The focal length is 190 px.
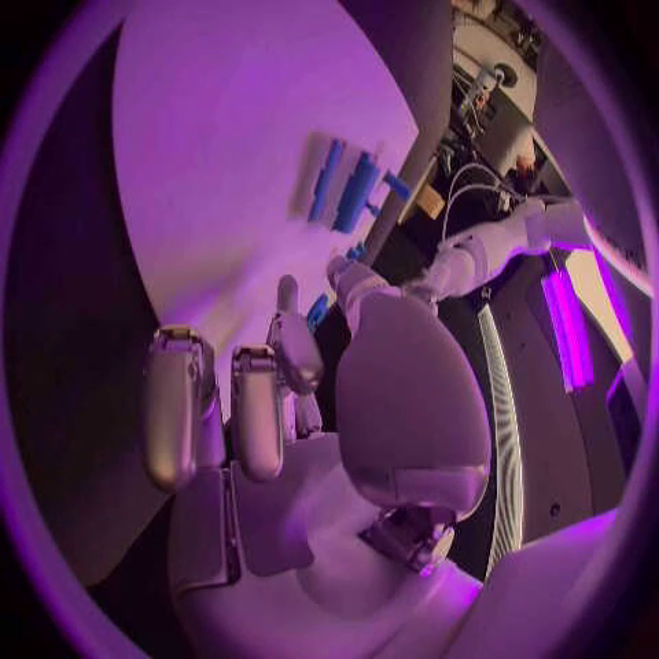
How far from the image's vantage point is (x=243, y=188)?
0.273ft

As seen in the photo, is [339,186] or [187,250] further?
[339,186]

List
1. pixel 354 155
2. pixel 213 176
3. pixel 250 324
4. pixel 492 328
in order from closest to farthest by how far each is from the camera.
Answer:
pixel 213 176, pixel 354 155, pixel 250 324, pixel 492 328

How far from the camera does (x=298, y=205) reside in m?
0.132

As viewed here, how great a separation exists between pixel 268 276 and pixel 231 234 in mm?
64

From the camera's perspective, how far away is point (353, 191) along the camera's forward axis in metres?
0.138

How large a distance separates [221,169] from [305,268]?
0.153 metres

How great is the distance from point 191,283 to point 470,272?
17.33 inches

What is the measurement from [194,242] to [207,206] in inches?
0.63

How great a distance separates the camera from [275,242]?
13.7 centimetres

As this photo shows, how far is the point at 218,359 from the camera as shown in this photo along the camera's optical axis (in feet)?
0.519

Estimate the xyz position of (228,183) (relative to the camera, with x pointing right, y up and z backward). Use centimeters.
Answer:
(-4.8, 5.7, -7.3)

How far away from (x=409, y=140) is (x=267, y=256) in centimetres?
29.2

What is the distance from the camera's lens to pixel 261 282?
0.154m

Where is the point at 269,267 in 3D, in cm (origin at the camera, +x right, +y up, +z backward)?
(-4.8, 4.3, -15.2)

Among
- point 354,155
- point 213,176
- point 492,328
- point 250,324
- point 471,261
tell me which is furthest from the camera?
point 492,328

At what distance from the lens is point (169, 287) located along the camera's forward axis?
0.246ft

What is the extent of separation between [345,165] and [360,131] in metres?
0.043

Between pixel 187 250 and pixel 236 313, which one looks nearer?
pixel 187 250

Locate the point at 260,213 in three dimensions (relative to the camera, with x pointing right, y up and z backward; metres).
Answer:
(-0.042, 0.059, -0.105)

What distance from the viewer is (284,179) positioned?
10.3cm

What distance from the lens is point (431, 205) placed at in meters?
1.631

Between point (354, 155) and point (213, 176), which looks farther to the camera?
point (354, 155)
